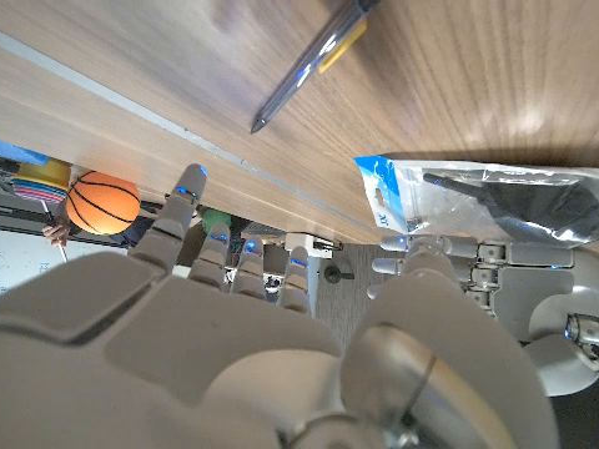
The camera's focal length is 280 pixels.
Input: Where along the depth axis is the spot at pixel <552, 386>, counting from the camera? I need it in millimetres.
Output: 270 mm.
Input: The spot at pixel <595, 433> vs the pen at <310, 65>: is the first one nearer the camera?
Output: Nope.
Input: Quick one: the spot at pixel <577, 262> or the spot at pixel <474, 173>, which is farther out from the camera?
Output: The spot at pixel <577, 262>.
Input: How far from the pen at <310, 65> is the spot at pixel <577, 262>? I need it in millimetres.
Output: 327 mm.
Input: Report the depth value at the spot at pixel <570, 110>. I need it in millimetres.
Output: 153 mm.
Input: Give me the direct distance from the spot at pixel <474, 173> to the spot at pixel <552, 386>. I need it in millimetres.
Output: 228 mm.
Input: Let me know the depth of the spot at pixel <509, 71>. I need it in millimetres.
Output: 134 mm.
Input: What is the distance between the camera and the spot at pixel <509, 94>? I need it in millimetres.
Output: 148 mm.
